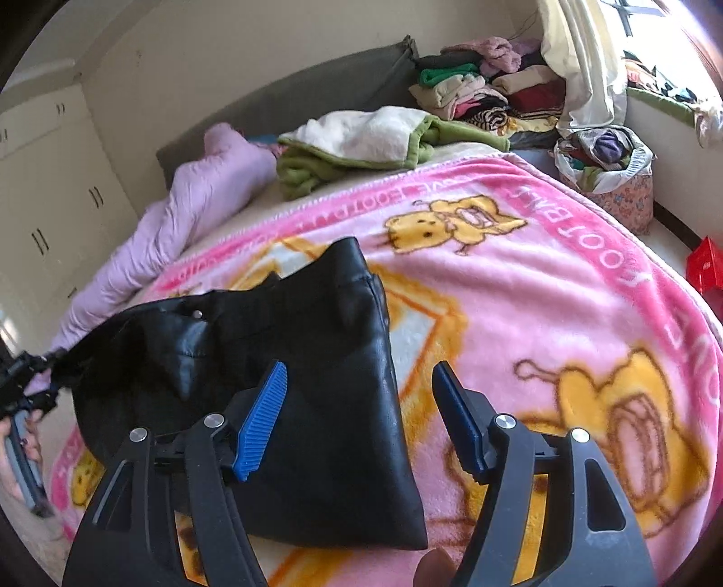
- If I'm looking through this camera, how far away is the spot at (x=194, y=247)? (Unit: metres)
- ~0.875 m
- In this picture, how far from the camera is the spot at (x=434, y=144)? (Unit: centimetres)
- ~83.9 cm
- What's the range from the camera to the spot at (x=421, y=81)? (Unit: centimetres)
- ~125.3 cm
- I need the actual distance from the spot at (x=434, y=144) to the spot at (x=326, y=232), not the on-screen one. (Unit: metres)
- ~0.615 m
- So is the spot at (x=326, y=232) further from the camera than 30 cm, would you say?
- yes
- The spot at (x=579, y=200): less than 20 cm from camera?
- no
